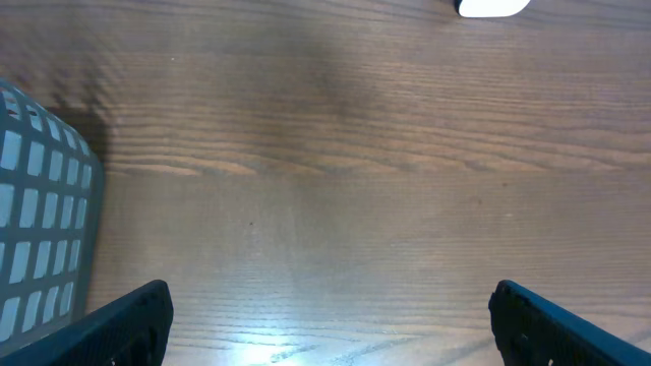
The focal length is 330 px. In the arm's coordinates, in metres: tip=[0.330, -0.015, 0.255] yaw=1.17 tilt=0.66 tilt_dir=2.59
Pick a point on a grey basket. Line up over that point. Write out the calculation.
Grey basket: pixel (51, 167)
Spot straight below the gripper: (299, 262)
Error right in the picture ≈ -0.193 m
Error up in the picture ≈ 0.074 m
Picture right, in the arm's axes = (cos(yaw), sin(yaw)) = (cos(1.17), sin(1.17)) = (0.390, 0.921)
Picture up, in the arm's axes = (-sin(yaw), cos(yaw)) = (-0.921, 0.390)
Move = error right × picture right + error up × picture up = -0.193 × (0.390, 0.921) + 0.074 × (-0.921, 0.390) = (-0.143, -0.149) m
Target = tip + move = (0.330, -0.015) + (-0.143, -0.149) = (0.187, -0.164) m
Length of the move = √((-0.143)² + (-0.149)²) = 0.207 m
Lined up before moving (within 0.02 m)? 0.207 ≥ 0.02, so no
